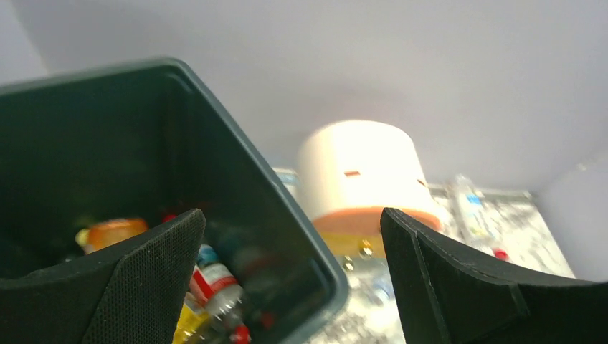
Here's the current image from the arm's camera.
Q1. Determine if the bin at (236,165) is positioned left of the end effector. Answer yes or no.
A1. yes

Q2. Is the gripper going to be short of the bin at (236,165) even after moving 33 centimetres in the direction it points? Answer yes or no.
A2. no

